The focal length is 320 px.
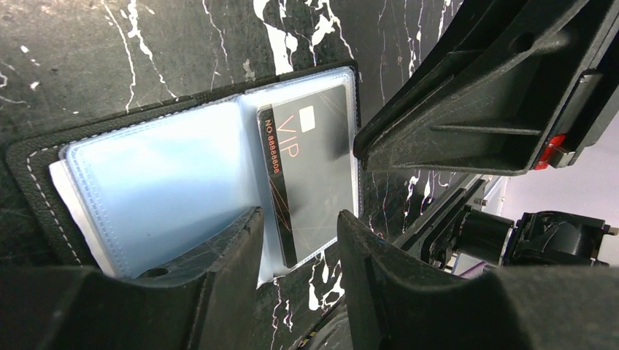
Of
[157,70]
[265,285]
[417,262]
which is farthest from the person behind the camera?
[265,285]

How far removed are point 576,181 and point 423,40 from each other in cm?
51.4

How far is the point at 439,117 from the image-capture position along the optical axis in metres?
0.141

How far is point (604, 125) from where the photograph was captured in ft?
0.457

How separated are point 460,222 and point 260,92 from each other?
36.8 centimetres

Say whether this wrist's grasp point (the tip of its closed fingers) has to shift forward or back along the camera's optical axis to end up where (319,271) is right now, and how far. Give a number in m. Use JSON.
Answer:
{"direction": "forward", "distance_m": 0.064}

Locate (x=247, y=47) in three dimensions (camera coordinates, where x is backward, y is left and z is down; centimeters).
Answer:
(-13.2, 2.4, -5.5)

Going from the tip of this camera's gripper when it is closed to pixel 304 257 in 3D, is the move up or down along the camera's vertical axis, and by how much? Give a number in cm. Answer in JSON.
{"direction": "down", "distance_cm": 2.6}

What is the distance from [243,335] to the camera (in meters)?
0.097

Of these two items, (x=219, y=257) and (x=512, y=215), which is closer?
(x=219, y=257)

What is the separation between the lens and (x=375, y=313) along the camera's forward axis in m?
0.067

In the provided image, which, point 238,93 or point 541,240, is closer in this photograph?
point 238,93

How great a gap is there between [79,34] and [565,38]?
0.170 m

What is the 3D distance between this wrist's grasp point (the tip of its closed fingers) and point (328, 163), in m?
0.033

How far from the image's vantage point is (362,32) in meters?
0.186

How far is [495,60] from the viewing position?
12.6cm

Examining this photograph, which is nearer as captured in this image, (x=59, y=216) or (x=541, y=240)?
(x=59, y=216)

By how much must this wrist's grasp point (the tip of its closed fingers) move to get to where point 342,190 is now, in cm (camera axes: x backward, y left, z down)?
(-3.0, -2.4, -1.1)

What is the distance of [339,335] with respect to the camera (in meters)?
0.266

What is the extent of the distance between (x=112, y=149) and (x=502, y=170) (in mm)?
167

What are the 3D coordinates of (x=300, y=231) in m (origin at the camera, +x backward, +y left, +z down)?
(-0.165, 0.002, 0.028)

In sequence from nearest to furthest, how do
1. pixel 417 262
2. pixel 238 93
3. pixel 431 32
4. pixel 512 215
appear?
pixel 417 262
pixel 238 93
pixel 431 32
pixel 512 215

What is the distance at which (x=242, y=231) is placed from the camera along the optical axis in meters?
0.110

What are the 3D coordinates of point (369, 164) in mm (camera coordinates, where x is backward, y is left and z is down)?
(-150, -31, -6)

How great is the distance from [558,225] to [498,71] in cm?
31.7

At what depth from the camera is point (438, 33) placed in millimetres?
261

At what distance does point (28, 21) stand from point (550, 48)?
176mm
